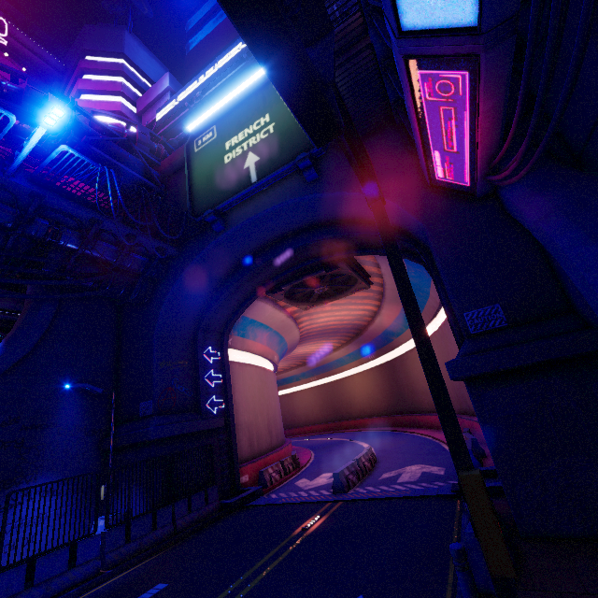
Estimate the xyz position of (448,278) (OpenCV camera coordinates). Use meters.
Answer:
(4.45, -0.60, 8.92)

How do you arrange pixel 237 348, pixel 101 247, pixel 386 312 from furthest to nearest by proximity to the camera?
pixel 386 312 → pixel 237 348 → pixel 101 247

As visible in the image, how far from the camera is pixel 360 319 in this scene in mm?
32438

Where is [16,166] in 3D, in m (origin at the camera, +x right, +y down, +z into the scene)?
(-9.06, -4.24, 9.59)

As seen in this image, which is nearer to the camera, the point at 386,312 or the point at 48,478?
the point at 48,478

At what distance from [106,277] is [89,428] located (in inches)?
278

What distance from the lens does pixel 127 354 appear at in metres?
15.7

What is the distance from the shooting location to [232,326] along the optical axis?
19.2 meters

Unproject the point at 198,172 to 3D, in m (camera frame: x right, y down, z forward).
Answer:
(-5.12, -6.46, 15.25)

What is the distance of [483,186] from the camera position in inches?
332

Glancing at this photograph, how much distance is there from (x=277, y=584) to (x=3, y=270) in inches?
546

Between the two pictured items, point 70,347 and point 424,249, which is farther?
point 70,347

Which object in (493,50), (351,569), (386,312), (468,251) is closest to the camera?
(493,50)

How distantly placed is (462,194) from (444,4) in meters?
5.40

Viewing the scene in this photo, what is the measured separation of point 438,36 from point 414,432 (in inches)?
1167

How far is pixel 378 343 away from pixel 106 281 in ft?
99.6

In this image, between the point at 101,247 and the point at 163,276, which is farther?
the point at 163,276

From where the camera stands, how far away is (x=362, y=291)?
24797mm

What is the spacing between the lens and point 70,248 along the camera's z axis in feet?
39.9

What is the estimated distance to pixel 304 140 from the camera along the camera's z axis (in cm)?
1219

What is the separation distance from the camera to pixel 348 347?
41406mm

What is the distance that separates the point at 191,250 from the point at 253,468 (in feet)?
43.9

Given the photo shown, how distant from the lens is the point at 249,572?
7.82 m
